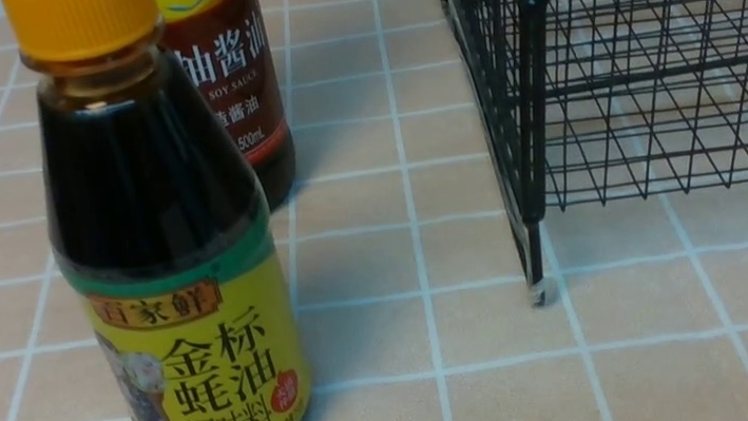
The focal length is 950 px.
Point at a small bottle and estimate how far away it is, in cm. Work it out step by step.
Pixel: (169, 232)
Opposite edges: (45, 196), (238, 149)
Apparent size = √((238 − 45)² + (196 − 149)²) = 199 px
Physical size ≈ 4.6 cm
Depth = focal length × physical size / apparent size = 950 × 4.6 / 199 = 22.0 cm
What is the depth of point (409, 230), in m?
0.358
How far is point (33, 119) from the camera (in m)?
0.443
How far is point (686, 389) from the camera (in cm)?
28.9
